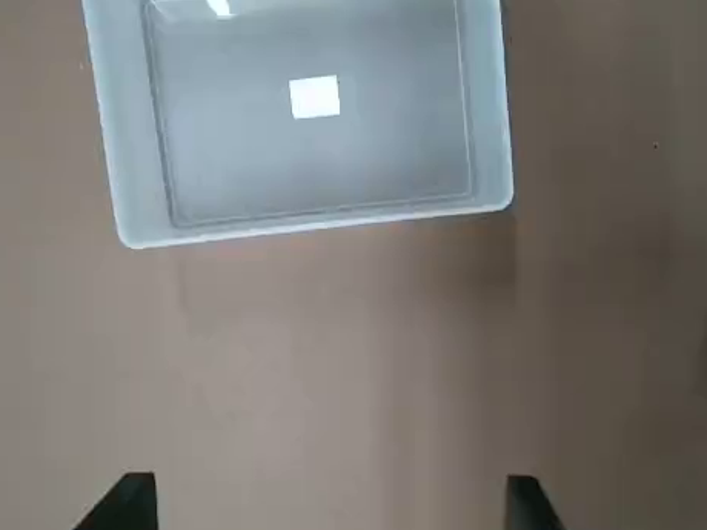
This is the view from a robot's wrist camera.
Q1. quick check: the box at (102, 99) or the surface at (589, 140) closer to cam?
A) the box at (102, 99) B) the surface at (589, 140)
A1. A) the box at (102, 99)

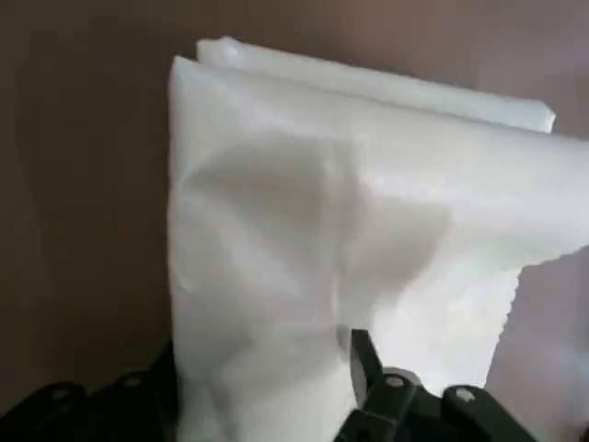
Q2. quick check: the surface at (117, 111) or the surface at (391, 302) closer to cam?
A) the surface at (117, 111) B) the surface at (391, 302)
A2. A) the surface at (117, 111)

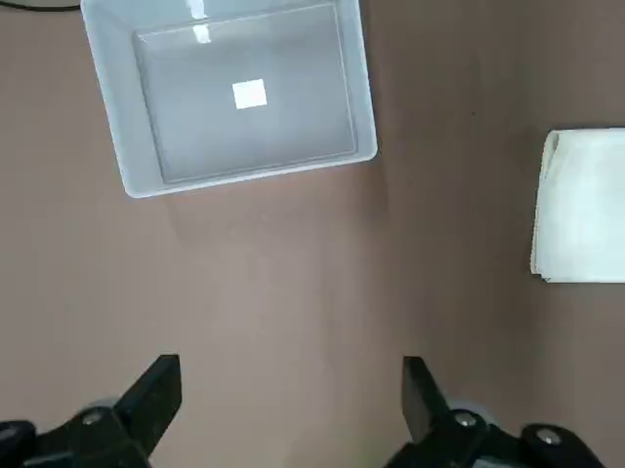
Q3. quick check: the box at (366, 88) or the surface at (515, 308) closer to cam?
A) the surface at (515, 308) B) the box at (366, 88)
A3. B) the box at (366, 88)

